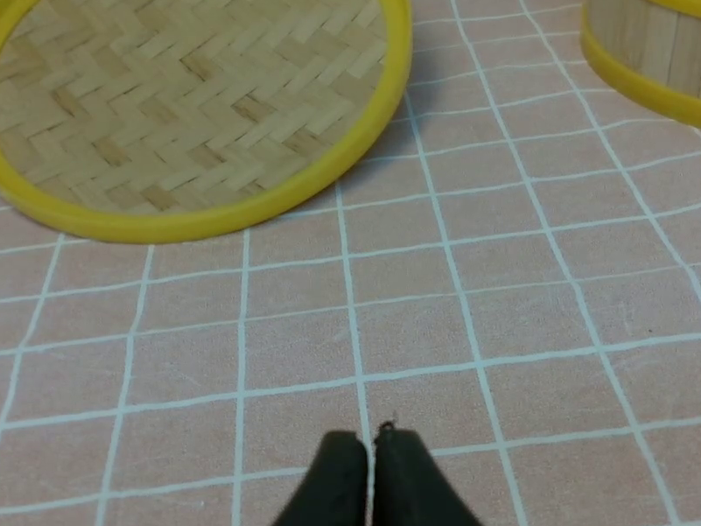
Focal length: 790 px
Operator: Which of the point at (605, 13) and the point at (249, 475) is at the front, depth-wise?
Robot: the point at (249, 475)
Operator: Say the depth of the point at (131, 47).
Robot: 0.478m
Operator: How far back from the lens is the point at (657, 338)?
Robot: 0.310m
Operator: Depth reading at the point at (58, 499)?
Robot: 0.280m
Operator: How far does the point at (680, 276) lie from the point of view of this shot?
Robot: 0.334m
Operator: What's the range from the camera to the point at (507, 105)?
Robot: 0.459m
